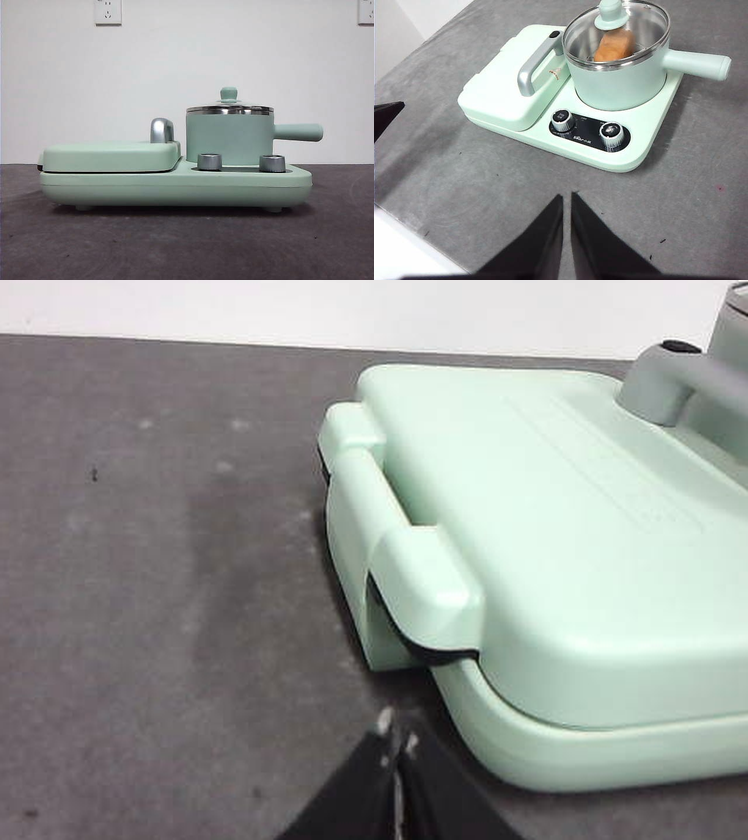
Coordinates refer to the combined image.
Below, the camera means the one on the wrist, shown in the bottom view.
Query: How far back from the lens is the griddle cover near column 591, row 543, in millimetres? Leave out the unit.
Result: 251
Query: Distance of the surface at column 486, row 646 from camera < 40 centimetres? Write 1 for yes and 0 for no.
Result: 1
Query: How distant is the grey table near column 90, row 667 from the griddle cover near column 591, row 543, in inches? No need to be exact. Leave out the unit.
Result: 8
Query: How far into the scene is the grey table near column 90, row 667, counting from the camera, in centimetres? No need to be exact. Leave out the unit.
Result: 30
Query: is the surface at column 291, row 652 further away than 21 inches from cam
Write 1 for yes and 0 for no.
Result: 0
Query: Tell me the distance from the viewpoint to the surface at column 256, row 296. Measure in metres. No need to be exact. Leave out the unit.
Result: 0.67
